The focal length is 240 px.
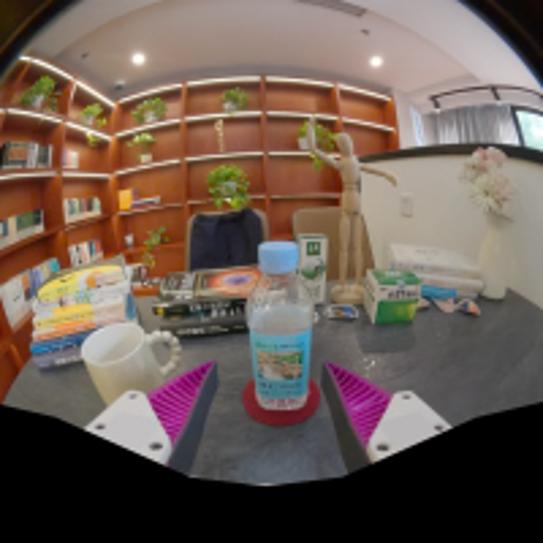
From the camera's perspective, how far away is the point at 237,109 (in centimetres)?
193.2

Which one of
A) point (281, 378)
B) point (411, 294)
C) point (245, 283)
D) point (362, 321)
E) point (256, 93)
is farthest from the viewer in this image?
point (256, 93)

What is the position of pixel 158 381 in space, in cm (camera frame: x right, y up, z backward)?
(-11.9, -11.7, -21.1)

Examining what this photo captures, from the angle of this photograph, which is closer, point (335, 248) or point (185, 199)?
point (335, 248)

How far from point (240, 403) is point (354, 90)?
2.982 meters

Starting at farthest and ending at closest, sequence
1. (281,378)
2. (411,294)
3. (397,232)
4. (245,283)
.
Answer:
(397,232) > (245,283) > (411,294) > (281,378)

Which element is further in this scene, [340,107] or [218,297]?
[340,107]

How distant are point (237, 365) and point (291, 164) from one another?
2397mm

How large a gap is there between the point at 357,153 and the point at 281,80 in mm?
1193

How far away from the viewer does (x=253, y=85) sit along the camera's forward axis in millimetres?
1958

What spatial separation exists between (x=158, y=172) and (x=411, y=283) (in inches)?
99.48

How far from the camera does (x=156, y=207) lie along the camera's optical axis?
217.5cm

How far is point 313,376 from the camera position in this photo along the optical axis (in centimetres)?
27.2

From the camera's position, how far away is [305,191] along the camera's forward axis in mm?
2445

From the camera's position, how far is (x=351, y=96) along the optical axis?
211.7 cm

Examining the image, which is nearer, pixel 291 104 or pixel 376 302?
pixel 376 302

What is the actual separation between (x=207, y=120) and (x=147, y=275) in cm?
181.2

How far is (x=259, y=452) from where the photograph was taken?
6.72 inches

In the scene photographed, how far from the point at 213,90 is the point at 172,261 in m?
1.957

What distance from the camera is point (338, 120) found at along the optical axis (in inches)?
81.42

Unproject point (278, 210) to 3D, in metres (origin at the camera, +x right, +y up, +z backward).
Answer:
(0.073, 0.651, -2.473)

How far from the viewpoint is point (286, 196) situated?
234.4 centimetres

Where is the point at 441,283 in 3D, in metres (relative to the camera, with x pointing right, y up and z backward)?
(0.366, -0.027, -0.413)
